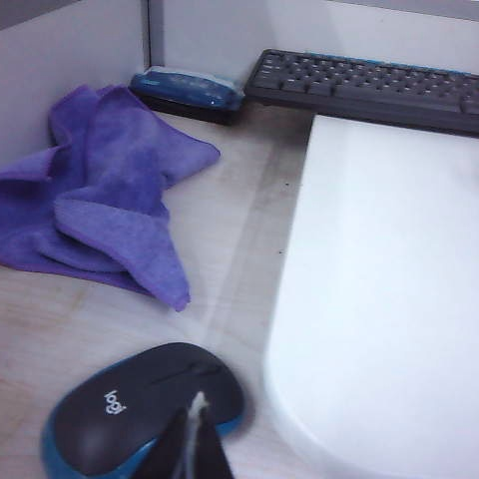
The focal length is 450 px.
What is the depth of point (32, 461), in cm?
21.3
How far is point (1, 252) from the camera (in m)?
0.31
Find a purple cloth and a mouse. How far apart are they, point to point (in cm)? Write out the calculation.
Purple cloth: at (93, 205), depth: about 30.8 cm
Mouse: at (143, 410), depth: about 20.4 cm
Difference across the image: about 11.5 cm
Depth difference = 30.8 - 20.4 = 10.4 cm
Total distance = sqrt(difference across the image^2 + depth difference^2) = sqrt(11.5^2 + 10.4^2) = 15.5 cm
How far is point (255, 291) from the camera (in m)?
0.32
